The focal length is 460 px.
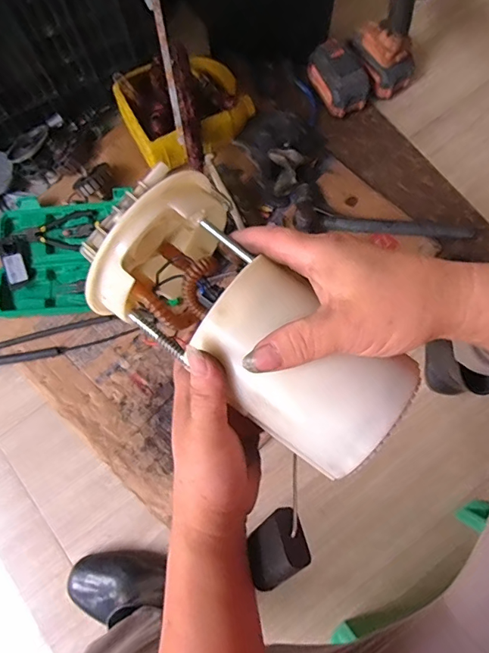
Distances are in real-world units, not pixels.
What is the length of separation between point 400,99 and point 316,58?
0.19 m

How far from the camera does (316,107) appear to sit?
0.93 meters

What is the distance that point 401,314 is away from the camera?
23.8 centimetres

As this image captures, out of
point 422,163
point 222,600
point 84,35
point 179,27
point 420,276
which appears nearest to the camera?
point 420,276

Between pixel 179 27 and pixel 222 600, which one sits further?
pixel 179 27

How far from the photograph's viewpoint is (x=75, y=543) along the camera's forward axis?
755 mm

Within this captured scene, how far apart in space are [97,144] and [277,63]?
0.40 metres

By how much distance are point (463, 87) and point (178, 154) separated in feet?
2.01

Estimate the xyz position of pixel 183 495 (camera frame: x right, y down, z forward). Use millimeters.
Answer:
(-38, 105, 284)

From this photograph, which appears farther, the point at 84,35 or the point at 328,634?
the point at 84,35

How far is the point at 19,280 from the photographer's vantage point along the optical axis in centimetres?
82.9

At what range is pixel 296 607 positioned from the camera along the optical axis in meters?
0.70

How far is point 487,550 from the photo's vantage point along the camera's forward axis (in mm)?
391

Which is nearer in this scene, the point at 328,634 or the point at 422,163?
the point at 328,634

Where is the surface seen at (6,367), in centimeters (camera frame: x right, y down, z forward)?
(-42.8, 7.3, 82.4)

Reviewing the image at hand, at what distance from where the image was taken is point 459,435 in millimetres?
796

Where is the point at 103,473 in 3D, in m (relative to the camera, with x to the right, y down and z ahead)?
(-0.240, 0.249, 0.780)

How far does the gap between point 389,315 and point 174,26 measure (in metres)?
1.04

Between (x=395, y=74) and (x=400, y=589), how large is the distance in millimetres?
917

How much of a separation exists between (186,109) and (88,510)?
698 millimetres

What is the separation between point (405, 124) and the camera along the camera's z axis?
91.7 centimetres

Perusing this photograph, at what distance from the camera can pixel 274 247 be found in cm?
28.1

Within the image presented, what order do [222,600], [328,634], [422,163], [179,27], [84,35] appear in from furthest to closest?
1. [179,27]
2. [422,163]
3. [84,35]
4. [328,634]
5. [222,600]
